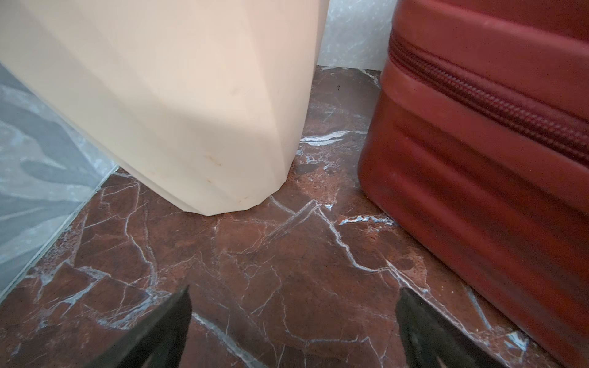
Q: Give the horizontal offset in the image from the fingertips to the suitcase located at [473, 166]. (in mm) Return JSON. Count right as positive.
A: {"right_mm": 93}
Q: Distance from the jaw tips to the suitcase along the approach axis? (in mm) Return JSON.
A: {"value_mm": 36}
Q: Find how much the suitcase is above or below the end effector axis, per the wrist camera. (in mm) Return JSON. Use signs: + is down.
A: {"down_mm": -47}
